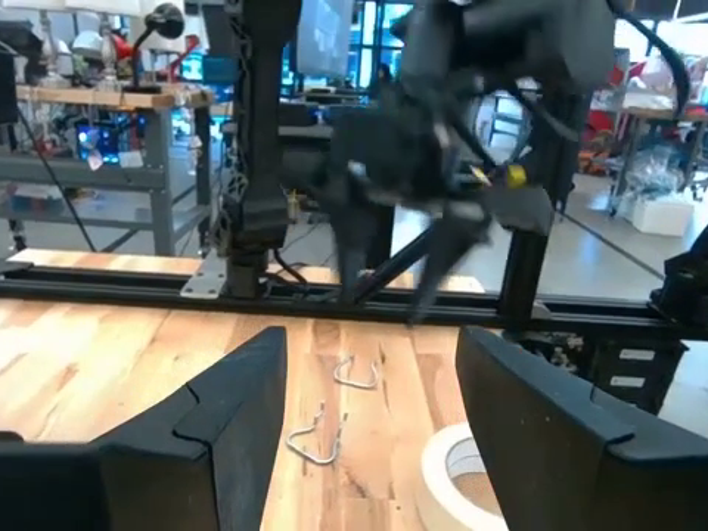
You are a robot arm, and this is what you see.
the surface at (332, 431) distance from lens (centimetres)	43.6
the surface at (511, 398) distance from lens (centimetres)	8.3
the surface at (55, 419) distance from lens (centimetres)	41.6
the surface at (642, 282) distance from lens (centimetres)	286.5
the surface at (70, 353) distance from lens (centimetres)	51.3
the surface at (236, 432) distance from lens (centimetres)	6.7
